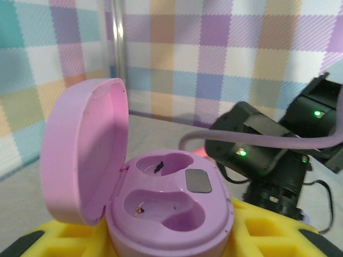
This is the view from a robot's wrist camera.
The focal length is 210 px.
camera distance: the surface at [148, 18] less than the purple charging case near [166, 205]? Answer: no
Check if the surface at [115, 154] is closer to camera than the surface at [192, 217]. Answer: no
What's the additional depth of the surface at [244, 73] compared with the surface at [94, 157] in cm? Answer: 58.5
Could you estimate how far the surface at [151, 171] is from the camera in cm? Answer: 9.3
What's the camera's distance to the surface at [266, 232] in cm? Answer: 6.8
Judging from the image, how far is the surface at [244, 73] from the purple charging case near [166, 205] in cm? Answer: 67.1
